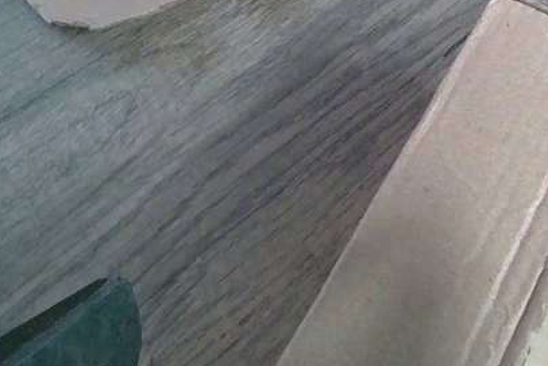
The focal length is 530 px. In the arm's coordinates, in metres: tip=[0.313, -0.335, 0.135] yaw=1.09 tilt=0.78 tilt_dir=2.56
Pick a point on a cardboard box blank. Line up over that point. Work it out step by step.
Cardboard box blank: at (408, 330)
Spot straight below the gripper: (343, 306)
Offset right in the picture ~ 0.015 m
Offset up in the picture ~ -0.005 m
Picture right, in the arm's axes = (cos(yaw), sin(yaw)) = (cos(1.09), sin(1.09)) = (0.462, 0.887)
Picture up, in the arm's axes = (-sin(yaw), cos(yaw)) = (-0.887, 0.462)
Move = offset right * picture right + offset up * picture up = 0.015 * (0.462, 0.887) + (-0.005) * (-0.887, 0.462) = (0.011, 0.011) m
Target = tip + move = (0.313, -0.335) + (0.011, 0.011) = (0.324, -0.324) m
Distance to move = sqrt(0.011**2 + 0.011**2) = 0.016 m
Already lined up (within 0.02 m)? 0.016 < 0.02, so yes
